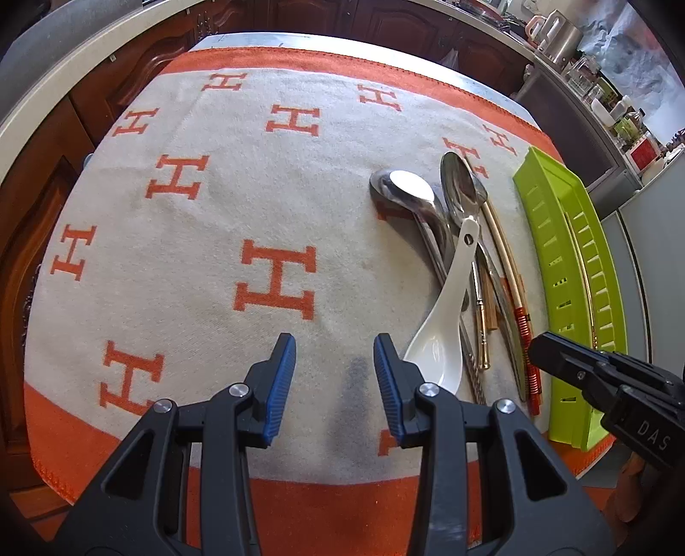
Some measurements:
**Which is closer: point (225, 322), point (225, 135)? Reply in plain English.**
Of point (225, 322) and point (225, 135), the shallower in depth is point (225, 322).

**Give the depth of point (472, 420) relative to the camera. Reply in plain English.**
From the lens, point (472, 420) is about 6.5 cm away.

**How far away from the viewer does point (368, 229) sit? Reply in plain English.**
The z-distance from the camera to point (368, 229) is 17.5 cm.

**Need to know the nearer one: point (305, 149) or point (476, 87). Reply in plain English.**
Looking at point (305, 149) and point (476, 87), what sits nearer the lens is point (305, 149).

